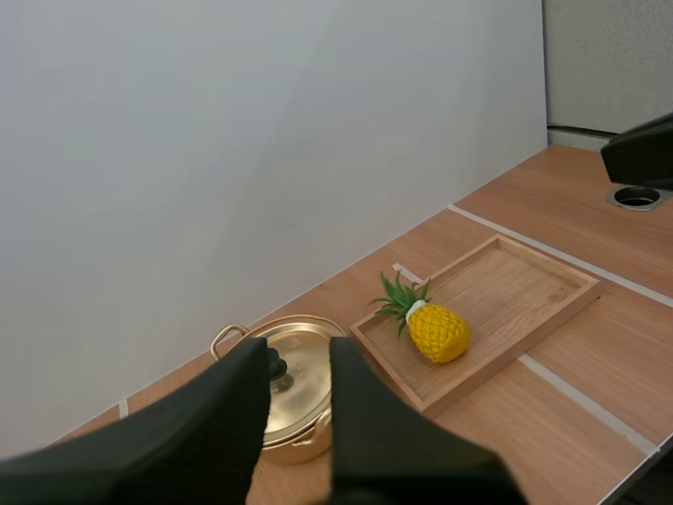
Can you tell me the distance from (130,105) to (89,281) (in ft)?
0.726

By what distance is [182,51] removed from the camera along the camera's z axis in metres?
0.451

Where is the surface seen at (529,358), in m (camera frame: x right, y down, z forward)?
(0.204, 0.119, 0.446)

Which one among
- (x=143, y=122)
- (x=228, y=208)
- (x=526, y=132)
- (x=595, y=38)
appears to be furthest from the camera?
(x=526, y=132)

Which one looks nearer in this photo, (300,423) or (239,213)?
(300,423)

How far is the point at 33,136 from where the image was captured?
1.373 feet

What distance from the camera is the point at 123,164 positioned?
46.9 centimetres

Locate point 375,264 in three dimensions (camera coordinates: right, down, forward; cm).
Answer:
(5.3, 2.4, 66.8)

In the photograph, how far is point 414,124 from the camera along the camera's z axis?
63.8 cm

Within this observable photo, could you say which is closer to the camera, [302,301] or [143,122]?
[143,122]

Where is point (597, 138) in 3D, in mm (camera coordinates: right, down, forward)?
(457, -200, 728)

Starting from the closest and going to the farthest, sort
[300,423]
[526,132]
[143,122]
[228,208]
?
[300,423]
[143,122]
[228,208]
[526,132]

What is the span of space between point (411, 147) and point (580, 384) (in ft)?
1.342

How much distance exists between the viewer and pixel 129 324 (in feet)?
1.806

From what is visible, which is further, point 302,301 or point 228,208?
point 302,301

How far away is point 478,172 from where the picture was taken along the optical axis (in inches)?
29.26

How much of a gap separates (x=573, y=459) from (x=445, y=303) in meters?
0.227

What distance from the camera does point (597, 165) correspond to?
69.9 centimetres

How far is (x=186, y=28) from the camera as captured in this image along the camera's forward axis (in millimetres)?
445

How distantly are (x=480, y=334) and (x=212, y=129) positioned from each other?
407 millimetres

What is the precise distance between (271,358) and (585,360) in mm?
327

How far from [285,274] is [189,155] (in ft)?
0.748

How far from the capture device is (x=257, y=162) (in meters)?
0.544
